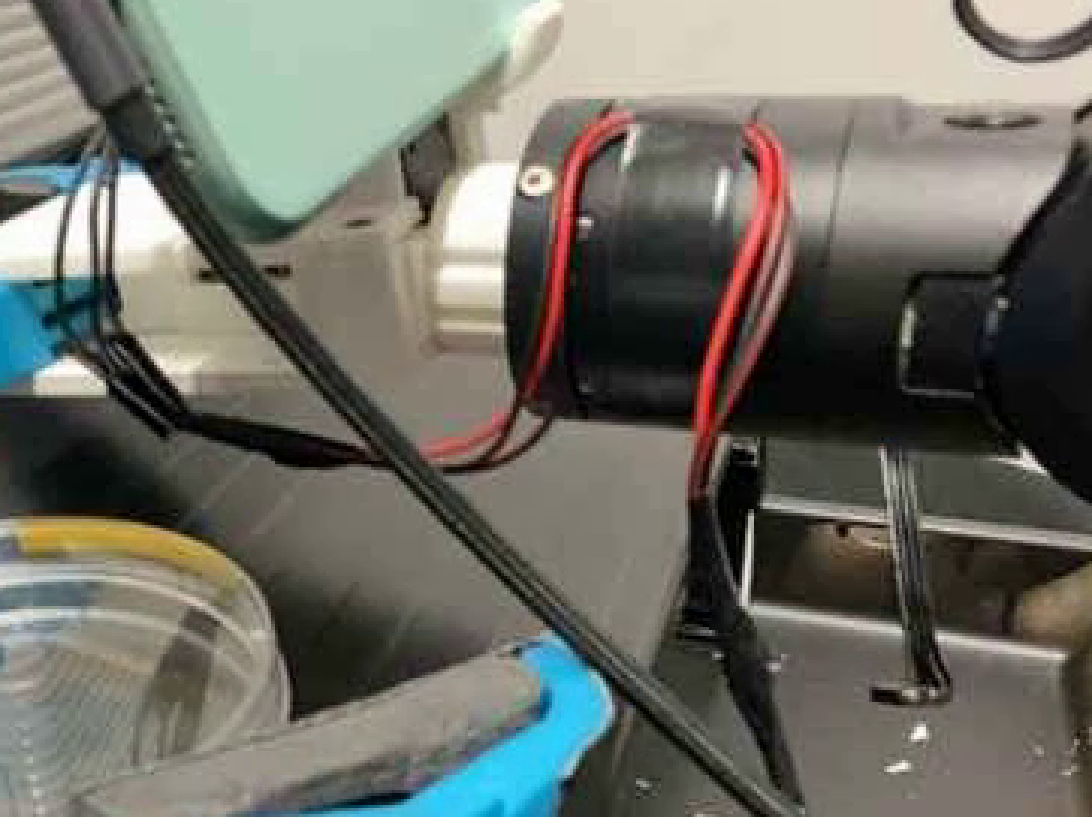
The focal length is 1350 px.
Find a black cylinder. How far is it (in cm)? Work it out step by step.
Pixel: (915, 200)
Edge pixels: (791, 436), (819, 100)
Apparent span = √((819 − 791)² + (436 − 100)²) = 337 px
Real span ≈ 5.0 cm
Distance = focal length × real span / apparent span = 1350 × 5.0 / 337 = 20.0 cm
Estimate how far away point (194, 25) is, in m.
0.153
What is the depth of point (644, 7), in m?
0.568
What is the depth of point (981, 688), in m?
0.488
